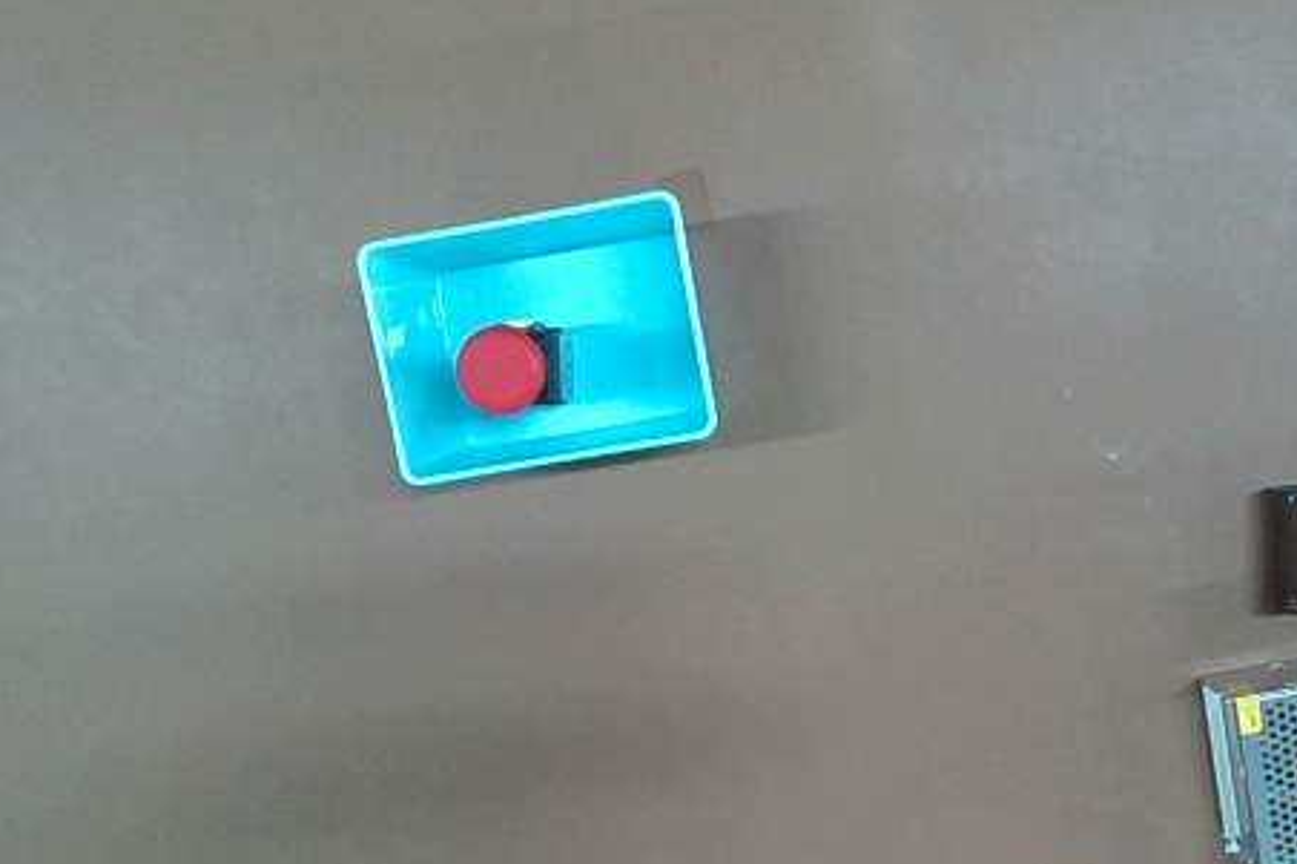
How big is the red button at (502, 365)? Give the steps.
Physical size ≈ 3.8 cm
Edges: (502, 325), (502, 414)
Size in pixels = 414 − 325 = 89 px
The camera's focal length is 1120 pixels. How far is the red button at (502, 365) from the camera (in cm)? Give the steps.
Depth = focal length × physical size ÷ size in pixels = 1120 × 3.8 ÷ 89 = 47.8 cm
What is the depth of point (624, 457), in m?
0.562
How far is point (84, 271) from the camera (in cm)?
55.6
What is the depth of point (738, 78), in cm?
53.6
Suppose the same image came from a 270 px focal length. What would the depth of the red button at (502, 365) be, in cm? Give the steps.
Depth = focal length × physical size ÷ size in pixels = 270 × 3.8 ÷ 89 = 11.5 cm
